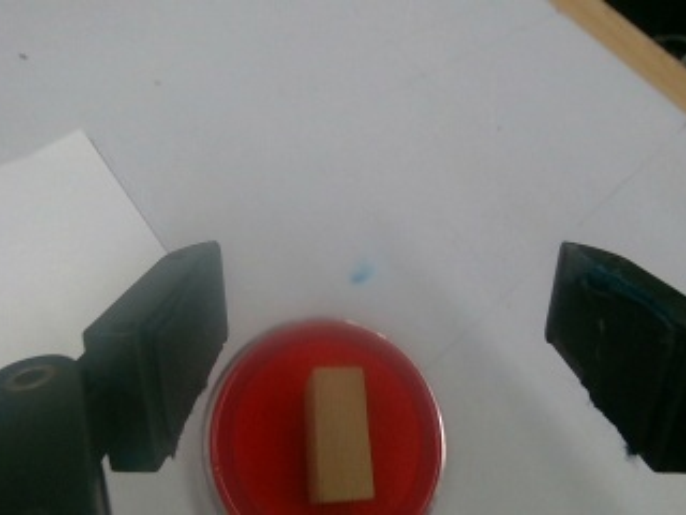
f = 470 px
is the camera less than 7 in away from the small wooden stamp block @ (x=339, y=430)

yes

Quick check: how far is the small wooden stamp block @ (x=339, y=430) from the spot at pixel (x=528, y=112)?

8.9 in

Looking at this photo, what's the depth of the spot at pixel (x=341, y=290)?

7.5 in

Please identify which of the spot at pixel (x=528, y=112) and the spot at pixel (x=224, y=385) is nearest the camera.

the spot at pixel (x=224, y=385)

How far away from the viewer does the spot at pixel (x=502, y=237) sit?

8.8 in

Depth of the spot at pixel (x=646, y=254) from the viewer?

9.5 in

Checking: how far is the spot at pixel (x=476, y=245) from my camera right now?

8.6 in

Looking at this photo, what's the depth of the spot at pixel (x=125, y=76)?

8.6 in

